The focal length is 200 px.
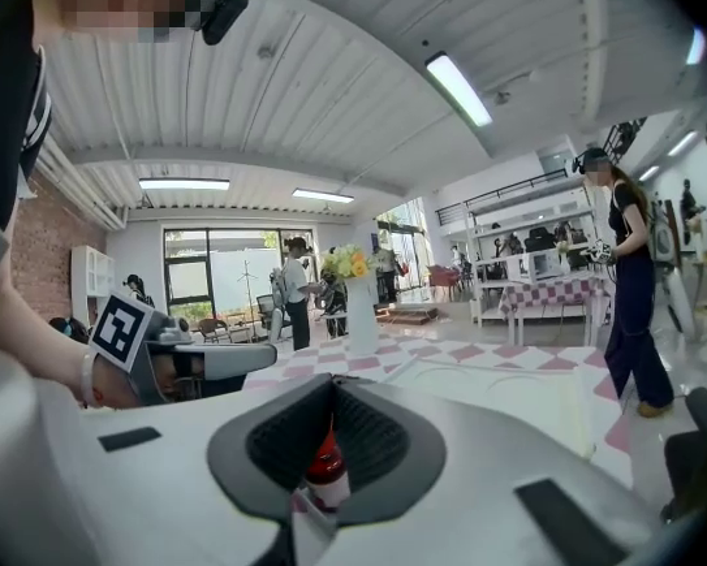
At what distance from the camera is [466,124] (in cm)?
197.5

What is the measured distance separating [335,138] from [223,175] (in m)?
1.846

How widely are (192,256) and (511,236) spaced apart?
6.492 metres

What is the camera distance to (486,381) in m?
0.218

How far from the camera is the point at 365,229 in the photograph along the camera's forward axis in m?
5.103

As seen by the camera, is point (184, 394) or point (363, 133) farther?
point (363, 133)

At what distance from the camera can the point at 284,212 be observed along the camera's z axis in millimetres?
4384

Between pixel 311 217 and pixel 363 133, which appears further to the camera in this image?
pixel 311 217

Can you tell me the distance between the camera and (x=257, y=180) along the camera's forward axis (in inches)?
113.05

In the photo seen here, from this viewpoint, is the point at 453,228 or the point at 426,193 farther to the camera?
the point at 453,228

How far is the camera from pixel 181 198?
2656mm

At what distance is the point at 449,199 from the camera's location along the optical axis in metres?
5.420

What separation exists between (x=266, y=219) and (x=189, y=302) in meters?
2.581

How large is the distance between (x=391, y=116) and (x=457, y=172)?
218.7 cm

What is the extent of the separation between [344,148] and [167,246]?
404.5cm

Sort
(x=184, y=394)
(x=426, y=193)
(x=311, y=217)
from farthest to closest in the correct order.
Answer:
(x=311, y=217), (x=426, y=193), (x=184, y=394)

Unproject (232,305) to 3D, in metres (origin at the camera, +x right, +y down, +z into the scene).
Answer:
(-2.685, 0.519, 3.877)

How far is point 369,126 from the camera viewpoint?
6.966 ft

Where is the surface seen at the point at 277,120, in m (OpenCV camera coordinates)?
(-0.820, -1.869, 1.728)

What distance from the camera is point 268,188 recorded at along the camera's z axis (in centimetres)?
323.6

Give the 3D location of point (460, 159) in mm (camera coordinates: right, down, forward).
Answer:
(1963, -2172, 2973)

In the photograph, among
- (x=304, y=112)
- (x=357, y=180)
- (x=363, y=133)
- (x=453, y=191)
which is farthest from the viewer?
(x=453, y=191)

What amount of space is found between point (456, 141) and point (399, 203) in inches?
79.80
